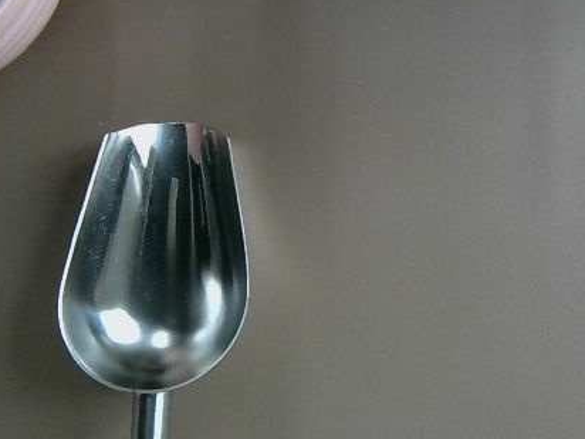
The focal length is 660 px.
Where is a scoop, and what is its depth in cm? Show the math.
Position in the image: (155, 276)
Edges: (58, 310), (224, 354)
Size in the image = √((224 - 58)² + (354 - 310)²) = 172 px
True size ≈ 8.8 cm
Depth = focal length · true size / size in the image = 660 · 8.8 / 172 = 33.8 cm
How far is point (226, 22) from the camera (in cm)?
37.9
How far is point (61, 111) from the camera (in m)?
0.380
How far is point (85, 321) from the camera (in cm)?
33.8
